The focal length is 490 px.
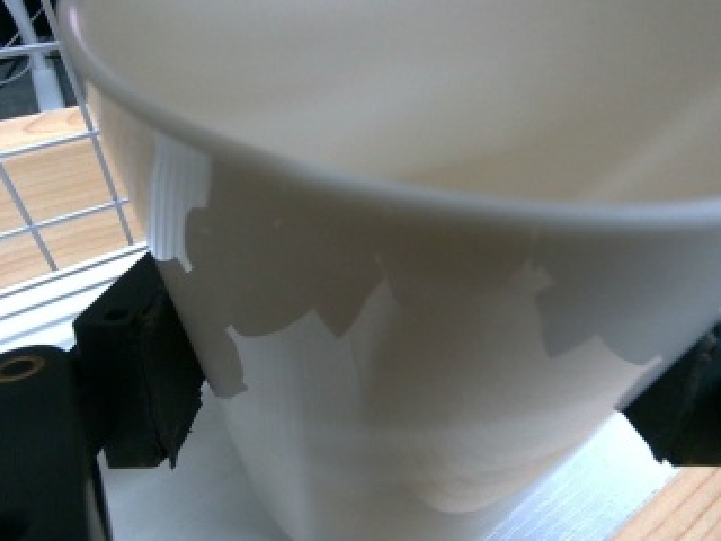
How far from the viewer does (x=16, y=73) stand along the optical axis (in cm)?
150.2

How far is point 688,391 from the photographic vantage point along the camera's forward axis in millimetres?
75

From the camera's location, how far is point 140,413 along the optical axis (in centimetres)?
7.4

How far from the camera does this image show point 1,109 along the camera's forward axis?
136.1cm

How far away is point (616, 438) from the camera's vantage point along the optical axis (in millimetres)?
137

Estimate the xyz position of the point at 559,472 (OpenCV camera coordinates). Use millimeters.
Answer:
(53, 54, 129)

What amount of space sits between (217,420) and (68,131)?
20.3 centimetres

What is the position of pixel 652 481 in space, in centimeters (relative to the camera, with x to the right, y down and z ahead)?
(7.9, 5.7, 13.1)

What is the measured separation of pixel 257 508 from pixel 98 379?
0.205 ft

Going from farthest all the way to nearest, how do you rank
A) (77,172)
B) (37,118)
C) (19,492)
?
(37,118), (77,172), (19,492)

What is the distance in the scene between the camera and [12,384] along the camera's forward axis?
6.5 cm

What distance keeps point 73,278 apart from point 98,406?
108 mm

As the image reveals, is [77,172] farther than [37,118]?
No

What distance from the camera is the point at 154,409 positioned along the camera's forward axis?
0.243 feet

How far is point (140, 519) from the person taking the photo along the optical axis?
0.115 metres

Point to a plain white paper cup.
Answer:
(449, 280)

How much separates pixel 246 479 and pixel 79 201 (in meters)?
0.157
